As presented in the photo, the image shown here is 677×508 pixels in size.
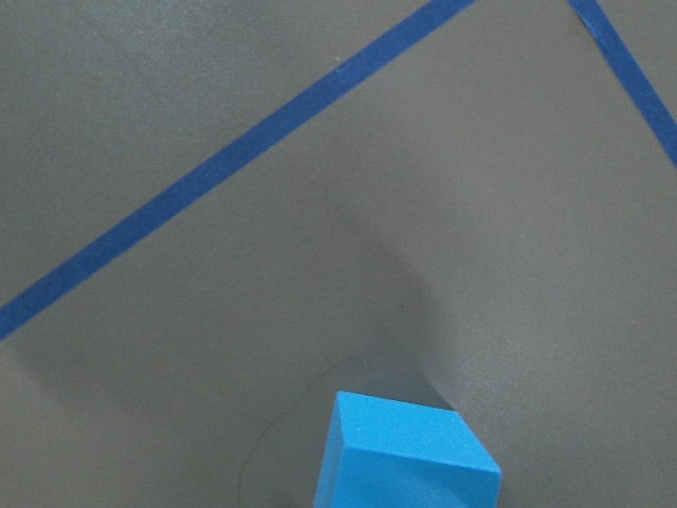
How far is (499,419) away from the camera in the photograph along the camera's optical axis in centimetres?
20.2

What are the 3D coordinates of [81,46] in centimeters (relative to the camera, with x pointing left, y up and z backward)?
(9.7, 7.8, -18.4)

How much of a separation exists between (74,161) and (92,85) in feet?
0.098

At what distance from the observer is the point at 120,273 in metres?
0.190

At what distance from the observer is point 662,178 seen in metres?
0.200

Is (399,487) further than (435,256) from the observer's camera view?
No

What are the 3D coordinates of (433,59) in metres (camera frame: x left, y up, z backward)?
(-0.037, 0.076, -0.192)

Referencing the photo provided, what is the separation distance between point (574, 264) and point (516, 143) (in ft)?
0.180

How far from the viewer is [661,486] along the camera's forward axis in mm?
207

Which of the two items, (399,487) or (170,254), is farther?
(170,254)

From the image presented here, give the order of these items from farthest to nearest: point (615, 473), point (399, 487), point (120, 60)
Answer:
point (615, 473) > point (120, 60) > point (399, 487)

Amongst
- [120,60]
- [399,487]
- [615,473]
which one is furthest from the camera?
[615,473]

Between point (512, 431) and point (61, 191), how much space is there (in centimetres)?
20.4

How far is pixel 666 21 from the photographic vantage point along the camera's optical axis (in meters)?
0.196

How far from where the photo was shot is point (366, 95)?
7.53 inches

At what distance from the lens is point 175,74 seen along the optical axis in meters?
0.187

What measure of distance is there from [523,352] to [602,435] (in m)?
0.050

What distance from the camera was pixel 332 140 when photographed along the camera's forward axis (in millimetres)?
191

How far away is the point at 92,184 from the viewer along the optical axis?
187mm

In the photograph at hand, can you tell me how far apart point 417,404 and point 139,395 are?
0.111m

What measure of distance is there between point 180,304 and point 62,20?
11.6 centimetres

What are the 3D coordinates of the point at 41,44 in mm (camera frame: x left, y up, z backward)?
(112, 78, -183)
